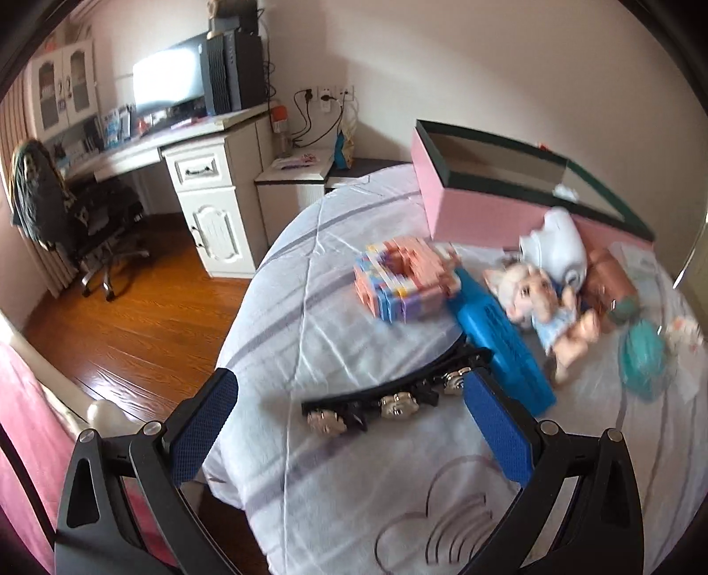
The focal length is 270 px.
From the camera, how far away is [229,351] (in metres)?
0.139

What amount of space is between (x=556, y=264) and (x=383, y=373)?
145mm

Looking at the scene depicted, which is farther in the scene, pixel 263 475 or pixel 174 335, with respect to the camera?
pixel 174 335

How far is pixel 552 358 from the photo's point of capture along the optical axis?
0.408ft

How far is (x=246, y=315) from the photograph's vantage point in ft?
0.505

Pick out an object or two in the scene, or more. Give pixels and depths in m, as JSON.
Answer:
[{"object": "wooden floor", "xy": [146, 319], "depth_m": 1.047}, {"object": "black strap", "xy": [390, 403], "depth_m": 0.108}]

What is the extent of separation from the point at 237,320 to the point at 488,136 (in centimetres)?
40.9

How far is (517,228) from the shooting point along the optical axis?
0.185 m

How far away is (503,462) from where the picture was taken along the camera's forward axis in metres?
0.065

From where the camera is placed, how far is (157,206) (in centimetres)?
159.4

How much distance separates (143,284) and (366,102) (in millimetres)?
1506

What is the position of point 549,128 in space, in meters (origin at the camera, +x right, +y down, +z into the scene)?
(1.055, -0.857, 0.935)

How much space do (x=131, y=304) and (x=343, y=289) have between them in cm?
148.8

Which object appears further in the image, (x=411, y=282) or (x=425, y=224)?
(x=425, y=224)

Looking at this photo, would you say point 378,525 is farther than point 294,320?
No

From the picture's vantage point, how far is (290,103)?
1070 mm

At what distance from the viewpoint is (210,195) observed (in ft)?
2.968

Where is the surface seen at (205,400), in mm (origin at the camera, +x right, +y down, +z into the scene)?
(-50, 38, 81)
